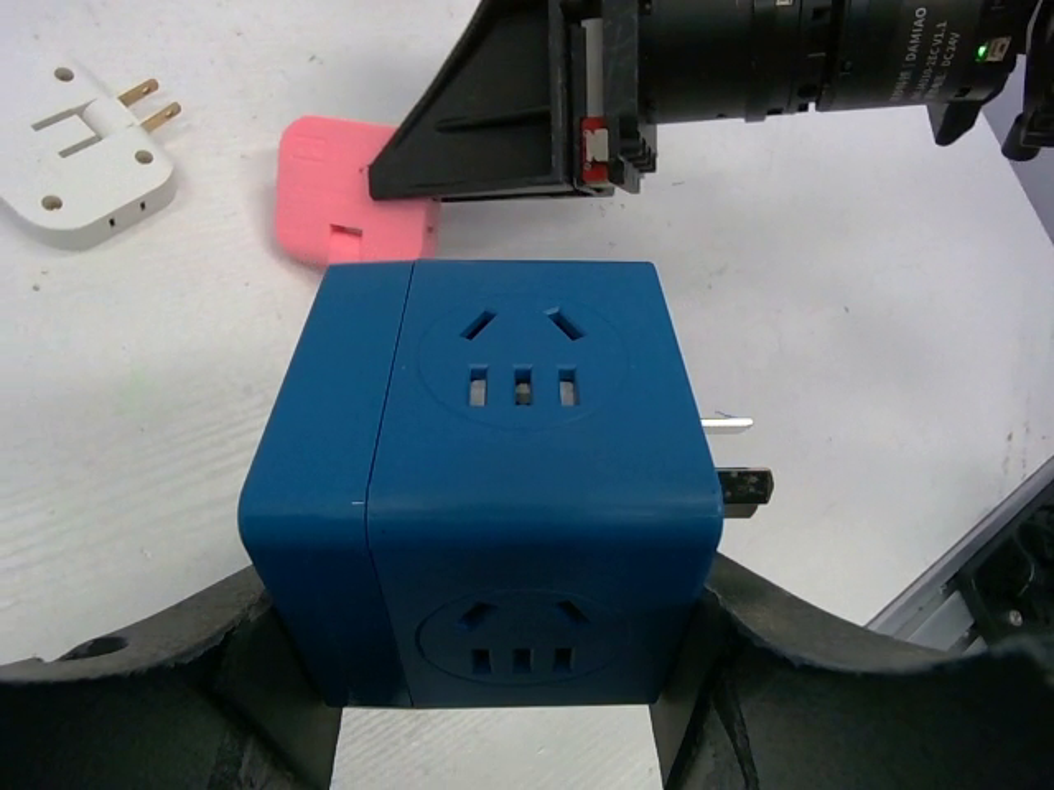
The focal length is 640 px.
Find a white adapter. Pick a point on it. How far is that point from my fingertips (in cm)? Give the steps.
Where the fingertips would meet: pixel (502, 506), depth: about 14.8 cm
White adapter: pixel (86, 171), depth: about 22.9 cm
Forward = object depth - fingertip depth = 22.9 - 14.8 = 8.1 cm
Right of the fingertips: about -15.5 cm
Down from the fingertips: about -10.7 cm
Distance = sqrt(forward^2 + right^2 + down^2) = sqrt(8.1^2 + (-15.5)^2 + (-10.7)^2) = 20.5 cm
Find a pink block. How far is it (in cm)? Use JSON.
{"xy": [326, 223], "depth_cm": 24.9}
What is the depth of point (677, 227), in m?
0.37
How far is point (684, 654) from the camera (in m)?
0.10
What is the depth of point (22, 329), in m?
0.22
